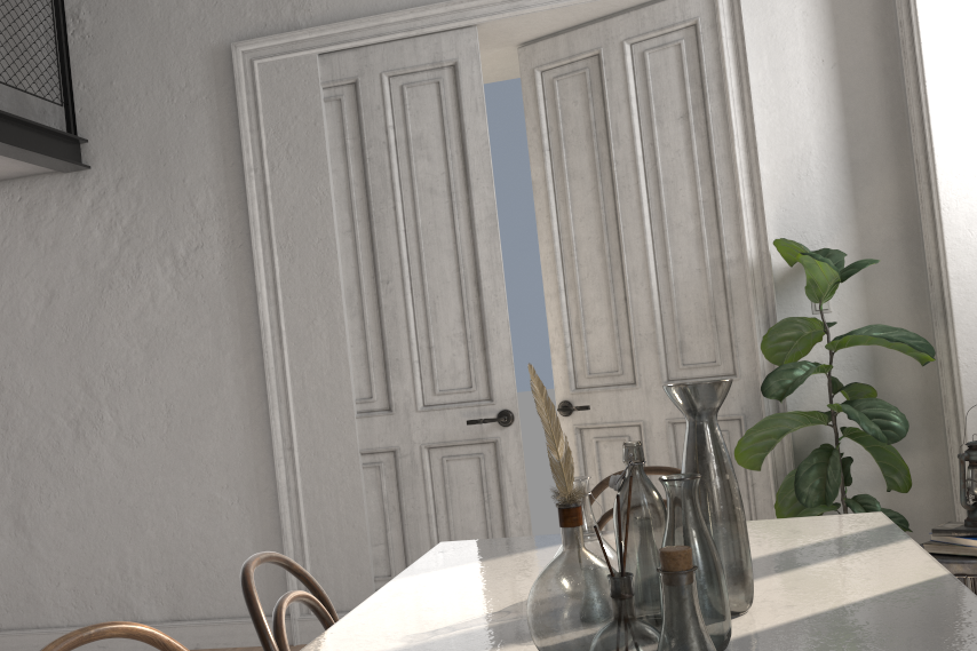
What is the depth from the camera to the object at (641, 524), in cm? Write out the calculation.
Opposite edges: (637, 441), (654, 627)
Physical size across the line of sight: about 29.9 cm
Size in the image = sqrt((654 - 637)^2 + (627 - 441)^2) = 187 px
Focal length: about 1010 px
Depth = focal length * physical size / size in the image = 1010 * 29.9 / 187 = 161.5 cm
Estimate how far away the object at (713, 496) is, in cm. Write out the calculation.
Opposite edges: (707, 379), (732, 615)
Physical size across the line of sight: about 39.5 cm
Size in the image = sqrt((732 - 707)^2 + (615 - 379)^2) = 237 px
Depth = focal length * physical size / size in the image = 1010 * 39.5 / 237 = 168.3 cm
